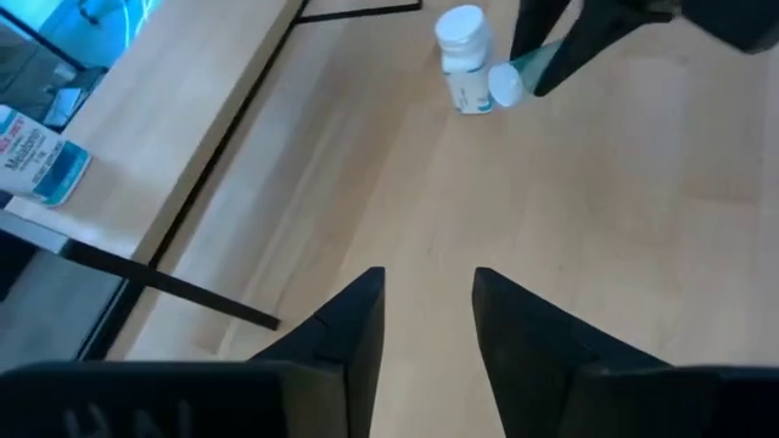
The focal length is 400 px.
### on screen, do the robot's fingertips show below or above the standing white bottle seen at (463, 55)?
below

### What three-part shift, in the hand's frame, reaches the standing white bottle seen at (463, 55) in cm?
right by 4.5, up by 7.4, forward by 24.6

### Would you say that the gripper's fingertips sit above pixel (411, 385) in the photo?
yes

